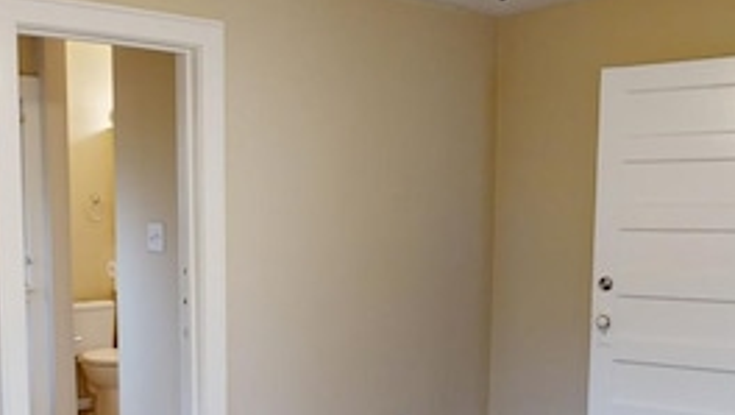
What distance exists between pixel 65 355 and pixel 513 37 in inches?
119

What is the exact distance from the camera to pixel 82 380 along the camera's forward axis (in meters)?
5.78

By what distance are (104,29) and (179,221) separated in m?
0.86

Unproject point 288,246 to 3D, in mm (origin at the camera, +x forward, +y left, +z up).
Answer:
(3914, 351, -172)

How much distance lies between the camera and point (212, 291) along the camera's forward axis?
3.61m

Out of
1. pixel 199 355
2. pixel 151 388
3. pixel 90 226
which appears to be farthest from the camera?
pixel 90 226

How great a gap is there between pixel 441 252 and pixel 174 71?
5.29ft

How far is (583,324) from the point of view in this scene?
15.0 ft

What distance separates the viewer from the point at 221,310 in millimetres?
3638

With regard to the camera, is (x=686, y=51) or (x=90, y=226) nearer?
(x=686, y=51)

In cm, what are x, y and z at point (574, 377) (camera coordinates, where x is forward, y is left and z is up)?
(458, -101, -85)

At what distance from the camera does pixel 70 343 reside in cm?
509

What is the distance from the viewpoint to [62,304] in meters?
5.05

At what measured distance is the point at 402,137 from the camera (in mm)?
4415

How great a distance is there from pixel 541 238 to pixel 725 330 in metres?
1.04

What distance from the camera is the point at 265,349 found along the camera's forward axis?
12.6ft

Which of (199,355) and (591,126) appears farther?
(591,126)

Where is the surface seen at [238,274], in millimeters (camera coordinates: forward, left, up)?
(3716, 543, -279)

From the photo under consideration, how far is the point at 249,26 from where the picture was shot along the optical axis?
12.3 ft

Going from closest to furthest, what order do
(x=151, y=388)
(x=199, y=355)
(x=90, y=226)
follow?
(x=199, y=355), (x=151, y=388), (x=90, y=226)

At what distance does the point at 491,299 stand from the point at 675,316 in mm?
1063

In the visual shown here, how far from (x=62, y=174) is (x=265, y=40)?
1889mm

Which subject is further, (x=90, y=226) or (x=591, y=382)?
(x=90, y=226)
